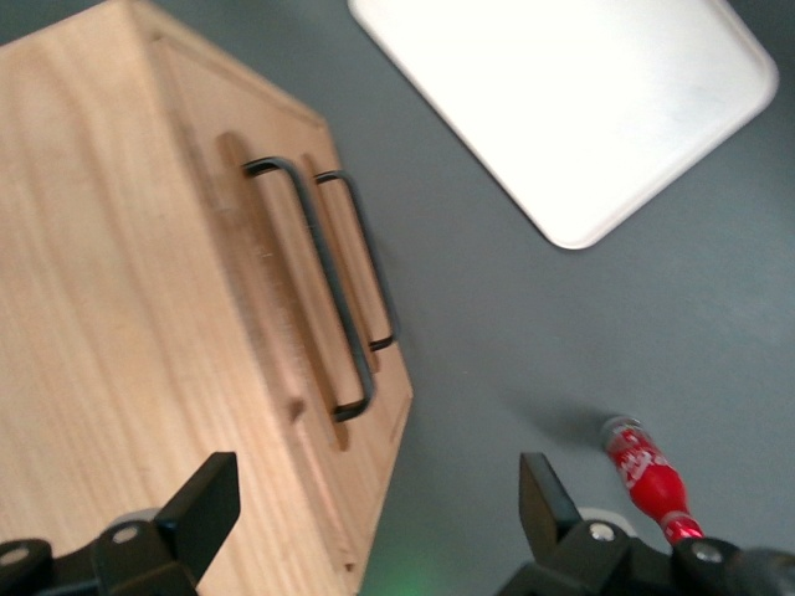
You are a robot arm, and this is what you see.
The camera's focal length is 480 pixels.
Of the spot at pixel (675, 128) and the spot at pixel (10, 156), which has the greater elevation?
spot at pixel (10, 156)
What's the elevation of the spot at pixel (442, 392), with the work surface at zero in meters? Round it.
0.00
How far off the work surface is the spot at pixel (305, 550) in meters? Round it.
0.35
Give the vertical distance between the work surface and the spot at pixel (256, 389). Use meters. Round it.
0.35
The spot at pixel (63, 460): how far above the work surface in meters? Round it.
0.34
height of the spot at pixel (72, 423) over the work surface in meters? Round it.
0.34
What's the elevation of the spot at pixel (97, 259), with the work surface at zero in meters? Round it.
0.34
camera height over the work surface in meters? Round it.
0.56
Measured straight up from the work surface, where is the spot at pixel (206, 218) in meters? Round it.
0.35
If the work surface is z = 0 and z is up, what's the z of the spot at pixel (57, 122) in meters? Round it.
0.34
